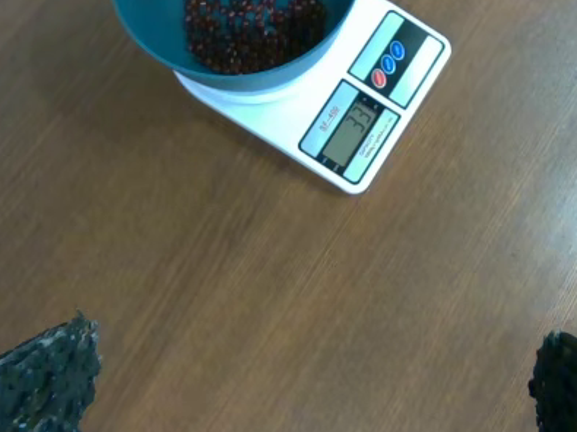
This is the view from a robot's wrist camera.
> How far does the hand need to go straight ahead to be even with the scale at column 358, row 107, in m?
0.30 m more.
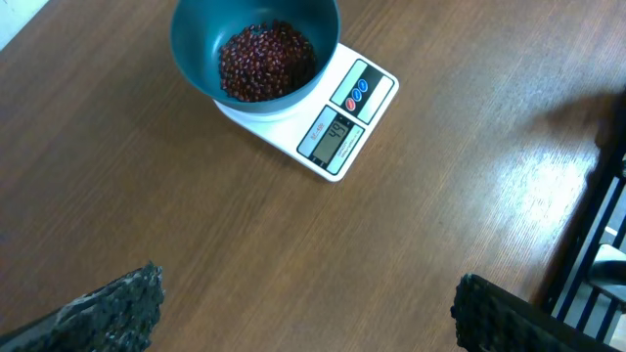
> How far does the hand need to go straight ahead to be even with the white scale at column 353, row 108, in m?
0.31 m more.
